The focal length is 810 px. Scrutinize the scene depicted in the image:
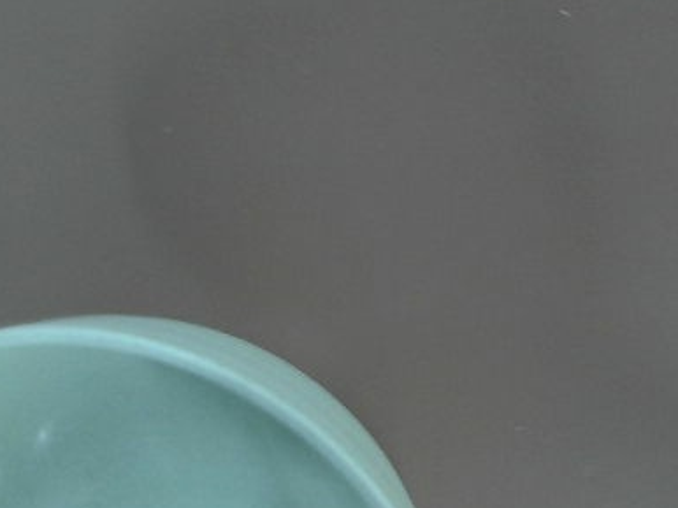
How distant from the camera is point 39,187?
43.3 centimetres

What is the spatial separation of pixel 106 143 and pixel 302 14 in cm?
12.2

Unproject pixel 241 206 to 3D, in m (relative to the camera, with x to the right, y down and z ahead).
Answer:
(-0.048, -0.023, 0.402)

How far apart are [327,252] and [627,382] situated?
0.15 metres

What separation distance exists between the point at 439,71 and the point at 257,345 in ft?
0.53

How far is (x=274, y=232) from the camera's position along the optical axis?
39.9 cm

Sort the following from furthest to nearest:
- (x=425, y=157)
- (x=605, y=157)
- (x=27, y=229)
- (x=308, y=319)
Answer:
(x=27, y=229) → (x=308, y=319) → (x=425, y=157) → (x=605, y=157)

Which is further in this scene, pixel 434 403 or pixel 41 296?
pixel 41 296

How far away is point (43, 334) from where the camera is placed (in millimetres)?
192

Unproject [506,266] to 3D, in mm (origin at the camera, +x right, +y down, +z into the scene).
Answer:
(77, 6, 369)

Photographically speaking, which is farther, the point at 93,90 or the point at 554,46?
the point at 93,90

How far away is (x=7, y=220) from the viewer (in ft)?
1.45

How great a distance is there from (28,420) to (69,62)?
265 millimetres

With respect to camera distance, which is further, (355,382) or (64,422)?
(355,382)

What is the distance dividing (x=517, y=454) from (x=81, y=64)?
28.9cm

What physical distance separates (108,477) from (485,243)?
0.21m

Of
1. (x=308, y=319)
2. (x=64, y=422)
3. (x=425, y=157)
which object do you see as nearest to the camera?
(x=64, y=422)

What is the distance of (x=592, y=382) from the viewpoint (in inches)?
14.34

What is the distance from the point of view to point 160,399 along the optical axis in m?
0.21

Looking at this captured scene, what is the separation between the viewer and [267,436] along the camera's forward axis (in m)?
0.21

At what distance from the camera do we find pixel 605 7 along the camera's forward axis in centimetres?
34.4

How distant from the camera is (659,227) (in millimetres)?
348

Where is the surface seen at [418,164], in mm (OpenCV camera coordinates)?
(37, -42, 375)
